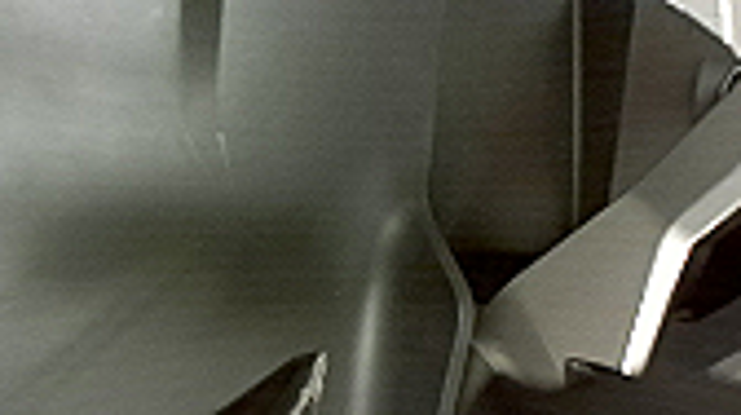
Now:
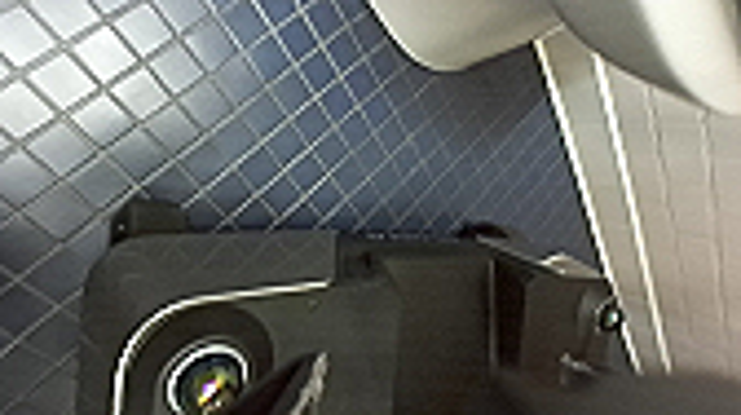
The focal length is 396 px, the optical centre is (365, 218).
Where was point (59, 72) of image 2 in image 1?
out of view
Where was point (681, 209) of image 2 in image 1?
out of view
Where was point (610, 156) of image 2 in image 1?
out of view
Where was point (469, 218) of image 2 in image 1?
hidden
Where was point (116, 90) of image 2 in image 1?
out of view
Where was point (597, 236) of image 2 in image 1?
hidden
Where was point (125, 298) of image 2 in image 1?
out of view
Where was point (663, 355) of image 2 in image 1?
out of view
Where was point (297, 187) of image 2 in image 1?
out of view
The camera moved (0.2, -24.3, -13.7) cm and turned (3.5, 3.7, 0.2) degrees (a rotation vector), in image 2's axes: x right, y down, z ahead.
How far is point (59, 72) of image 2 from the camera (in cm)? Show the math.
Match in image 1: out of view, so can't triangulate
Depth by eye ≈ 41.9 cm
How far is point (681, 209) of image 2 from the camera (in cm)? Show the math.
Match in image 1: out of view, so can't triangulate
Depth by eye ≈ 82.3 cm
